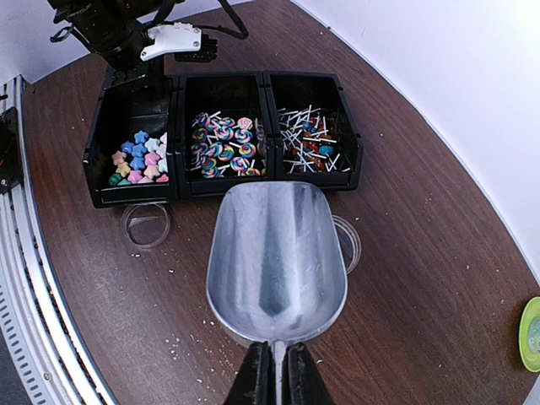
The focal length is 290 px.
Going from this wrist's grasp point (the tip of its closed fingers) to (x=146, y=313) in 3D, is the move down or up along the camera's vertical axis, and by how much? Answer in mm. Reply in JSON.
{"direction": "down", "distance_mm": 85}

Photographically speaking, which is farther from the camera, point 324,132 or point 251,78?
point 324,132

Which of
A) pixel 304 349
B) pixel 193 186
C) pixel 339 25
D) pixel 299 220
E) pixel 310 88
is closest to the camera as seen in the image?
pixel 304 349

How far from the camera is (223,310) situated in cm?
10.4

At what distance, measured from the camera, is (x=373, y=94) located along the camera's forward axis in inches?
20.76

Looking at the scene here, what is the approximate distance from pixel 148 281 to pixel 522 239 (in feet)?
2.242

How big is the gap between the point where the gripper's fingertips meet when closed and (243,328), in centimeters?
1.6

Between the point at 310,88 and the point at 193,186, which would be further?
the point at 310,88

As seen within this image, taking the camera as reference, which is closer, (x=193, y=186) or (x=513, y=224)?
(x=193, y=186)

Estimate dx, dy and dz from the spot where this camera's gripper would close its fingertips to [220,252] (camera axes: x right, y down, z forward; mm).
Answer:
(-25, -32, 30)

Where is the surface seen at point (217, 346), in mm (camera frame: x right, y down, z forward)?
(-69, 175, 309)

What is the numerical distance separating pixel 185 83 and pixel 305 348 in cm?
37.8

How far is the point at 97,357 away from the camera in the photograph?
27.5cm

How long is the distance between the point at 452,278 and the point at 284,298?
402 mm

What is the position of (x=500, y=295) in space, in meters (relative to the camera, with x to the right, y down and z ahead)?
(0.413, 0.174, 0.388)

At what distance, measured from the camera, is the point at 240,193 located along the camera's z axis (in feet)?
0.478

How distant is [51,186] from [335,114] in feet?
1.515

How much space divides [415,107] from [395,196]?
0.242 m

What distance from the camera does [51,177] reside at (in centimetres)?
35.8

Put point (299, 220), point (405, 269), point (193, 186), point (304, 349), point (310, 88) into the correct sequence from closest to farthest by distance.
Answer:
point (304, 349), point (299, 220), point (193, 186), point (405, 269), point (310, 88)

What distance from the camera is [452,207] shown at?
17.56 inches

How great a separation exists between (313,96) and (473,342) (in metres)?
0.488

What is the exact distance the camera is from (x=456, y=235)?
424 millimetres

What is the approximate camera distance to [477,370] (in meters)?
0.328

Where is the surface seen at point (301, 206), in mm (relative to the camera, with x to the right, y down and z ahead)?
(14, 3, 146)

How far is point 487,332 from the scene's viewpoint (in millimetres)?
357

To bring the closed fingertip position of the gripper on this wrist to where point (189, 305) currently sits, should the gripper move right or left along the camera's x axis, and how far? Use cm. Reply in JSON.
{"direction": "left", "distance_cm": 10.6}
